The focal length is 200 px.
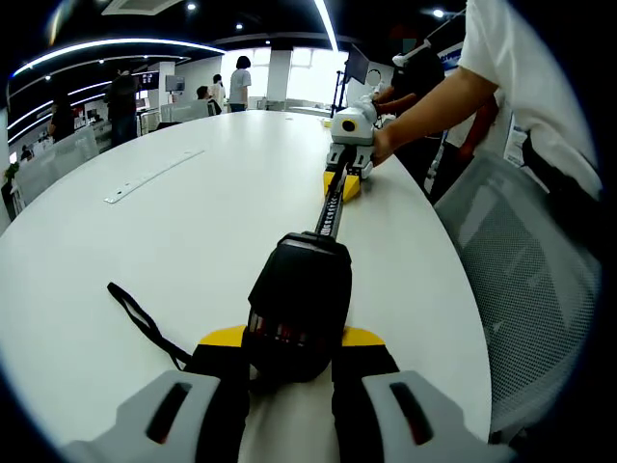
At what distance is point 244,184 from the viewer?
326 mm

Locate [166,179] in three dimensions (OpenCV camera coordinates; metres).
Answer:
(-0.259, -0.107, 0.320)

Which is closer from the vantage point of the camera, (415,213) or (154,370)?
(154,370)

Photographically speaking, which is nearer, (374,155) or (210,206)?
(210,206)

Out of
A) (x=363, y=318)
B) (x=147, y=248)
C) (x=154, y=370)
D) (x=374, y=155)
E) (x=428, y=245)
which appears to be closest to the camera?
(x=154, y=370)

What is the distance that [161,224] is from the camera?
220 millimetres

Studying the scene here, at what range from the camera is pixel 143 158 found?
421 mm

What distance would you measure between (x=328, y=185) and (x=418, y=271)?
188mm

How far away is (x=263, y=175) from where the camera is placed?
1.203 ft

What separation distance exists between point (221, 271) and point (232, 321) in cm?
5.5

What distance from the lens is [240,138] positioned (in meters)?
0.602

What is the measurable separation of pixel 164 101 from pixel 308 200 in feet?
16.594

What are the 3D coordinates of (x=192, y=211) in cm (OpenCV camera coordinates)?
(-14.8, -3.2, 24.9)

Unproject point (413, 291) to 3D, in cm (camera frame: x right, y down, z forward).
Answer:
(12.0, 6.1, 18.8)

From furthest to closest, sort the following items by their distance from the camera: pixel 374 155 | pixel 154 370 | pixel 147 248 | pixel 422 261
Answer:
pixel 374 155
pixel 422 261
pixel 147 248
pixel 154 370

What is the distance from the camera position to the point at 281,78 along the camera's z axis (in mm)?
4377

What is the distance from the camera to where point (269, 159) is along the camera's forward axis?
0.444 m

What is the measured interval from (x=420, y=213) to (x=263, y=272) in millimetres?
355

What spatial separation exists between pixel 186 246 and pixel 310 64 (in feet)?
20.182

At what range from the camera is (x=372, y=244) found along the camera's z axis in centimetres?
24.2

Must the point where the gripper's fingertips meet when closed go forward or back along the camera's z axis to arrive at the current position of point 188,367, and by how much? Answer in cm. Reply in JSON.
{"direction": "back", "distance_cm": 5.3}

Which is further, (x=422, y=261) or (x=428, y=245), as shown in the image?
(x=428, y=245)

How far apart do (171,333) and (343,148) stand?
376 mm

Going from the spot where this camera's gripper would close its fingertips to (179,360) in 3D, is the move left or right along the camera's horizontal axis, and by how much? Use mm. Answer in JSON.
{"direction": "left", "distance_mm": 87}

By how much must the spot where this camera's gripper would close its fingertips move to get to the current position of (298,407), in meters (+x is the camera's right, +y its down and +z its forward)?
(-0.005, 0.054, -0.018)

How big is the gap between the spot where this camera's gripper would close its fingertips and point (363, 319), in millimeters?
68

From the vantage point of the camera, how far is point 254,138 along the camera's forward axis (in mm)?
614
